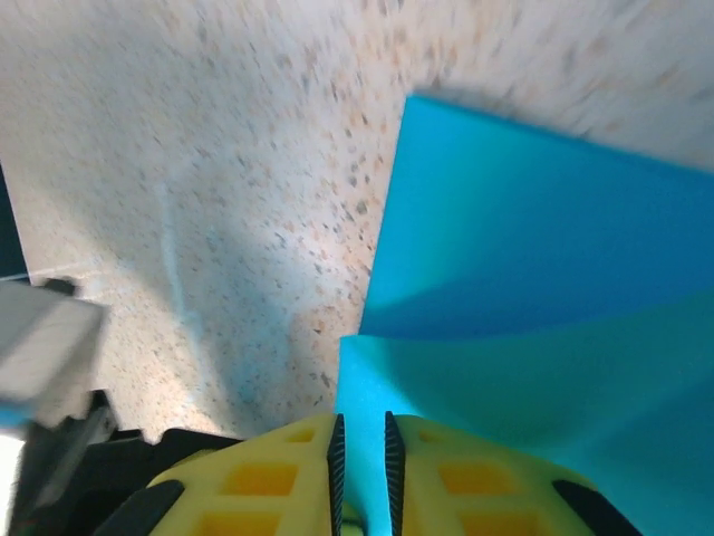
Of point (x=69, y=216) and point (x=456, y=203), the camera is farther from point (x=69, y=216).
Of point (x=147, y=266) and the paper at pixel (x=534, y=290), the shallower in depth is the paper at pixel (x=534, y=290).
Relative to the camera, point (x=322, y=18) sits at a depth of 103mm.
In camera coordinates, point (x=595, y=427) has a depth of 76mm.
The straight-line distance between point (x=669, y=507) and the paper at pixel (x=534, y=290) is 41mm.
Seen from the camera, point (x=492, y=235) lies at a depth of 83mm.
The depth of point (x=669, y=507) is 71mm.
